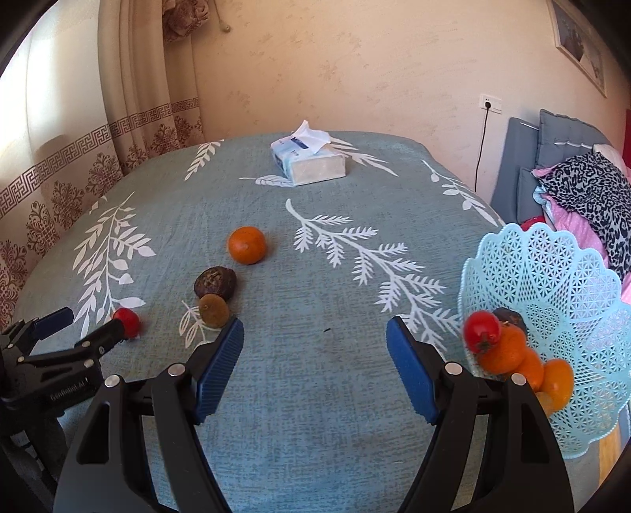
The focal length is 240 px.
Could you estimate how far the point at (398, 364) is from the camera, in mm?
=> ~96 mm
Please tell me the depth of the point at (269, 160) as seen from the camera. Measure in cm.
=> ~45.9 cm
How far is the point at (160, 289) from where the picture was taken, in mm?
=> ~222 mm
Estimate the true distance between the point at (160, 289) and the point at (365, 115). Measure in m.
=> ~1.143 m
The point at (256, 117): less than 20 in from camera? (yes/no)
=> no
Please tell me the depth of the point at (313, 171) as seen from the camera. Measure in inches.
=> ~14.1 in
